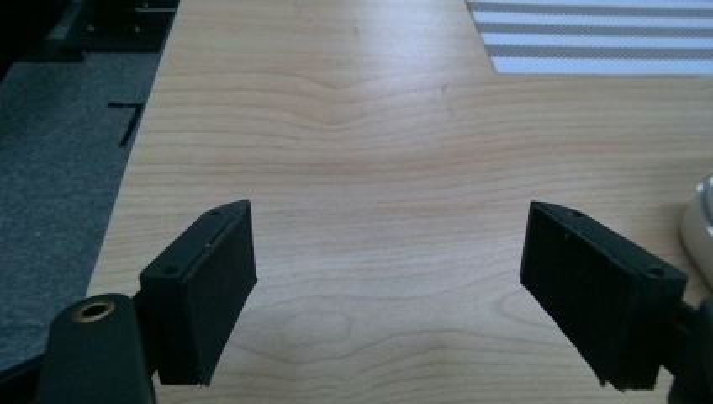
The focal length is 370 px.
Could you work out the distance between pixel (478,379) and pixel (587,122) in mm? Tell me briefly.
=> Close to 145 mm.
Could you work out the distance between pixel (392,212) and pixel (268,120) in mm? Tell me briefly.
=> Close to 75 mm.
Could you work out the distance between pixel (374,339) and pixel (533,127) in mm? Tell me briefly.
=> Close to 132 mm.
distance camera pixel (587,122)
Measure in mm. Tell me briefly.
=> Estimated at 187 mm.
